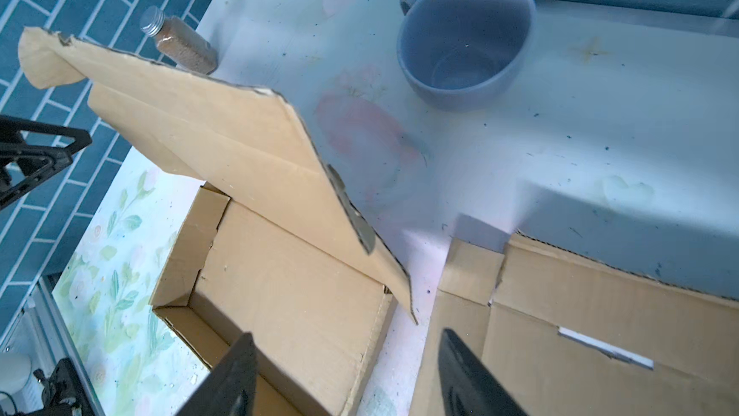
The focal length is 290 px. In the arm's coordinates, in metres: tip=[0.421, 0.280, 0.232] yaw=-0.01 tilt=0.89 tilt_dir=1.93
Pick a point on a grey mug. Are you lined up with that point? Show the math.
Grey mug: pixel (464, 42)
Going straight down, the gripper lands at: (430, 309)
Offset right in the image ≈ 0.068 m
Offset up in the image ≈ 0.262 m
Image right, in the arm's axes = (cos(yaw), sin(yaw)) = (cos(-0.01), sin(-0.01)) = (1.000, -0.010)
Image up, in the arm's axes = (-sin(yaw), cos(yaw)) = (0.010, 1.000)
Move = offset right × image right + offset up × image up = 0.068 × (1.000, -0.010) + 0.262 × (0.010, 1.000) = (0.071, 0.261) m
Goal = tip + move = (0.421, 0.280) + (0.071, 0.261) = (0.492, 0.541) m
Length of the move = √(0.071² + 0.261²) = 0.270 m
Lined up (within 0.02 m)? 0.270 ≥ 0.02, so no
